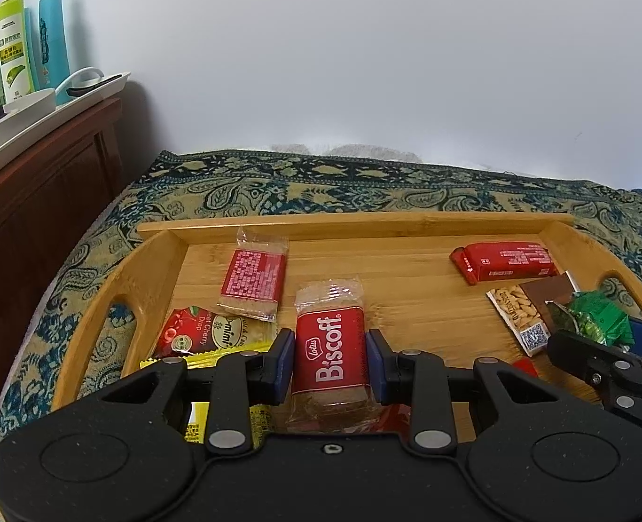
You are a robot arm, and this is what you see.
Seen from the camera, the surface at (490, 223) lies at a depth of 26.8 centimeters.
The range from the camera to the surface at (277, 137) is 46.9 centimeters.
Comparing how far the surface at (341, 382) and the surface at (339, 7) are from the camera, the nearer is the surface at (341, 382).
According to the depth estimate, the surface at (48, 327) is 22.1 centimeters from the camera.
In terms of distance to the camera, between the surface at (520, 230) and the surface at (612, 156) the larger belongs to the surface at (612, 156).
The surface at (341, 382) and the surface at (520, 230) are 23.0 centimeters apart.
